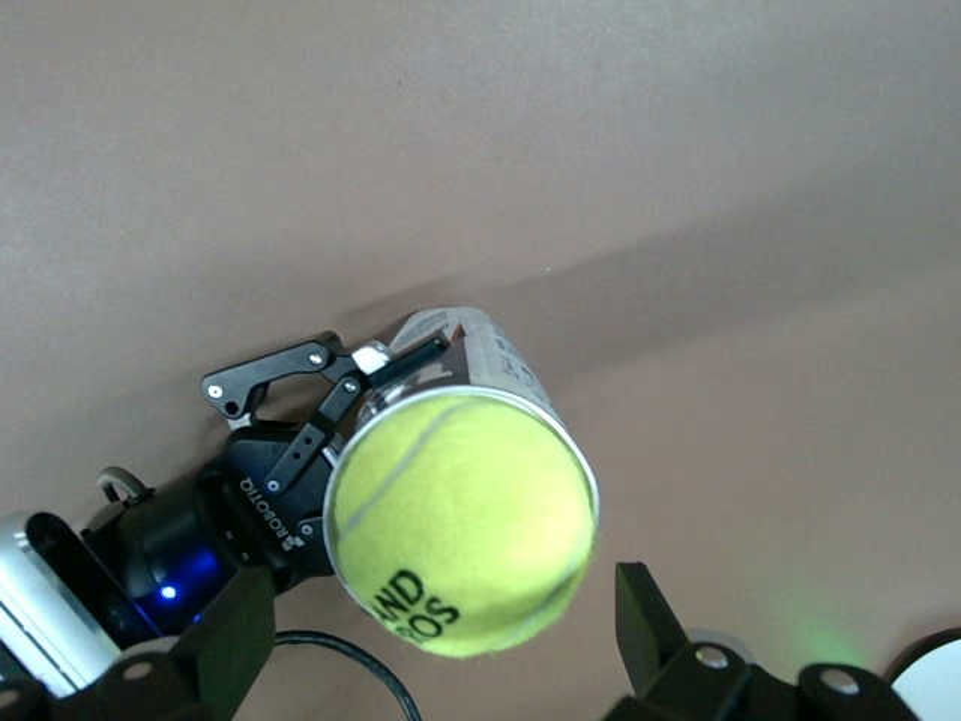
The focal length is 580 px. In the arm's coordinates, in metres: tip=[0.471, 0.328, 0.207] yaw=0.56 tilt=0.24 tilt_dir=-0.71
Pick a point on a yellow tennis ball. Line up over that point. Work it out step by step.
Yellow tennis ball: at (458, 518)
Where the gripper would land: (445, 569)
Error right in the image ≈ 0.004 m
Error up in the image ≈ 0.015 m
Image right, in the arm's axes = (cos(yaw), sin(yaw)) = (cos(0.56), sin(0.56)) = (0.847, 0.531)
Image up, in the arm's axes = (-sin(yaw), cos(yaw)) = (-0.531, 0.847)
Move = error right × image right + error up × image up = 0.004 × (0.847, 0.531) + 0.015 × (-0.531, 0.847) = (-0.005, 0.015) m
Target = tip + move = (0.471, 0.328) + (-0.005, 0.015) = (0.466, 0.343) m
Length of the move = √((-0.005)² + 0.015²) = 0.016 m
Lined up already (within 0.02 m)? 0.016 < 0.02, so yes
